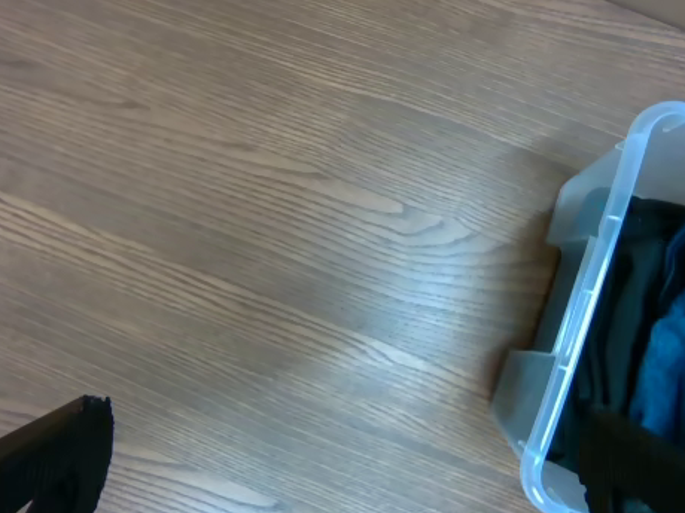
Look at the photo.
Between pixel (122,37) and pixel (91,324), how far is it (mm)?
266 mm
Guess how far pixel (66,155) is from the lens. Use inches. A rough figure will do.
17 in
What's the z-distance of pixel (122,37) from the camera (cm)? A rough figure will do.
45 cm
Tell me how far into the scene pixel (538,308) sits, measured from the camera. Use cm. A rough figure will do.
44 cm
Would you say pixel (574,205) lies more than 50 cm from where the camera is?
no
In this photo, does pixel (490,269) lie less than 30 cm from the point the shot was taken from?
no
